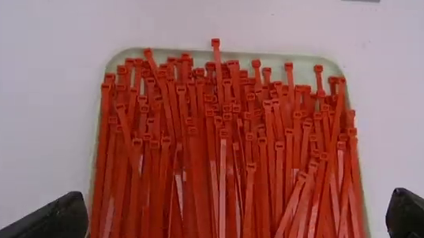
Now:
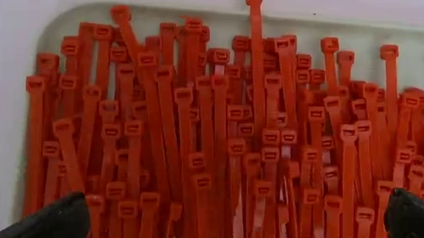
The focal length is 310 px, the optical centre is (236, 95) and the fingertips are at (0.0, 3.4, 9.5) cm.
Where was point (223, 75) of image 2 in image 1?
[201, 80]
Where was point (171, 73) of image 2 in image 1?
[174, 80]
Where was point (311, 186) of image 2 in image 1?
[249, 131]
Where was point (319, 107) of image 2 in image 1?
[251, 93]
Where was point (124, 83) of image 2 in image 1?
[149, 87]
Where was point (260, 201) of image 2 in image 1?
[223, 139]
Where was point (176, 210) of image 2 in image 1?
[179, 146]
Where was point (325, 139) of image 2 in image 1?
[257, 110]
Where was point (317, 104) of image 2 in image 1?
[250, 92]
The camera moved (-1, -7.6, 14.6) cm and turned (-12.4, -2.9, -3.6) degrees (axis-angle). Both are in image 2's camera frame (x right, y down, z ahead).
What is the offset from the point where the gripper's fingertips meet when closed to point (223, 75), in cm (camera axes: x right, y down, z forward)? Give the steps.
Match in image 1: (201, 80)
Lens distortion: small
With the camera's turn undone = (201, 80) rotated by (12.4, 2.9, 3.6) degrees = (219, 9)
Disparity in y = 9 - 75 = -66 px
Pixels from centre = 9 - 95 = -86 px
Depth = (focal length · move down - pixels from centre · move ahead) / disparity = (310 · (-7.6) - (-86) · 14.6) / (-66) = (-2356 - (-1255.6)) / (-66) = -1100.4 / (-66) = 16.7 cm
Right of the camera = (x - centre x) · depth / focal length = (223 - 236) · 16.7 / 310 = -0.7 cm
Down from the camera = (y - centre y) · depth / focal length = (75 - 95) · 16.7 / 310 = -1.1 cm
Offset = (right, down, depth) - fingertips = (-0.7, -1.1, 16.7) - (0.0, 3.4, 9.5) = (-0.7, -4.5, 7.2) cm
Between the fingers? no
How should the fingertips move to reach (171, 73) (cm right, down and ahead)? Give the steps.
Match in image 1: (174, 80)
Lens distortion: small
With the camera's turn undone = (174, 80) rotated by (12.4, 2.9, 3.6) degrees = (192, 8)
Disparity in y = 8 - 73 = -65 px
Pixels from centre = 8 - 95 = -87 px
Depth = (focal length · move down - pixels from centre · move ahead) / disparity = (310 · (-7.6) - (-87) · 14.6) / (-65) = (-2356 - (-1270.2)) / (-65) = -1085.8 / (-65) = 16.7 cm
Right of the camera = (x - centre x) · depth / focal length = (171 - 236) · 16.7 / 310 = -3.5 cm
Down from the camera = (y - centre y) · depth / focal length = (73 - 95) · 16.7 / 310 = -1.2 cm
Offset = (right, down, depth) - fingertips = (-3.5, -1.2, 16.7) - (0.0, 3.4, 9.5) = (-3.5, -4.6, 7.2) cm
Between the fingers? no
